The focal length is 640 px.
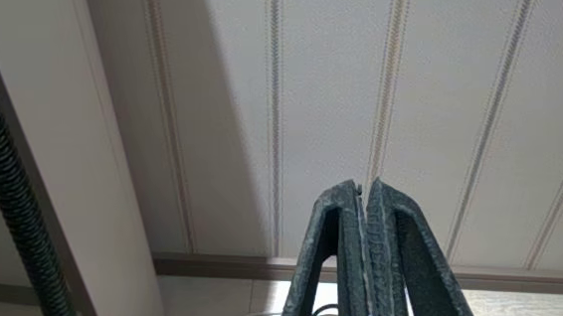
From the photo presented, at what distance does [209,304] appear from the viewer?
924mm

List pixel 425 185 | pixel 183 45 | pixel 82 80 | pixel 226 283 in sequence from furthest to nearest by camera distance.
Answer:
pixel 226 283 → pixel 425 185 → pixel 183 45 → pixel 82 80

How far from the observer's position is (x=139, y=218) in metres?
0.799

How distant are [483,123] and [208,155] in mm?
324

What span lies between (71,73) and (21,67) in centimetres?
10.4

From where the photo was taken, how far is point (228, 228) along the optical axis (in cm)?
87.6

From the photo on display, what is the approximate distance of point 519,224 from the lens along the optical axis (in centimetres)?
80.7

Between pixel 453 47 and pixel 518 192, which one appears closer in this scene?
pixel 453 47

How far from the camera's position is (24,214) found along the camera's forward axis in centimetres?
47.5

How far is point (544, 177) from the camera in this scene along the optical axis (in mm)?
750

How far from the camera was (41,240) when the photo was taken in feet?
1.632

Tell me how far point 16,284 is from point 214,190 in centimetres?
34.1

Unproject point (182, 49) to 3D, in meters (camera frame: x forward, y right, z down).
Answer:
(0.693, -0.103, -0.112)

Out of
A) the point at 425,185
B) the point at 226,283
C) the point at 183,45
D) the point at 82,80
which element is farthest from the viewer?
the point at 226,283

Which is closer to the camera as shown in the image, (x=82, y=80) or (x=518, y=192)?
(x=82, y=80)

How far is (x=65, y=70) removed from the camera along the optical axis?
0.555 metres

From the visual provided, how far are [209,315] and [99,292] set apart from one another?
0.988 ft

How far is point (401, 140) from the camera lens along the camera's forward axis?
0.739 meters

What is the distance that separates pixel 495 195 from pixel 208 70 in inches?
14.78

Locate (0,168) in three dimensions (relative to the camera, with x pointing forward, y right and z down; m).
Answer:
(0.448, -0.192, 0.008)

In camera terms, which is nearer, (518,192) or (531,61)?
(531,61)

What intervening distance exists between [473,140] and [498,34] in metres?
0.135

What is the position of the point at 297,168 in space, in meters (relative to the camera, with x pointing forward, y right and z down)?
(0.787, 0.020, 0.014)
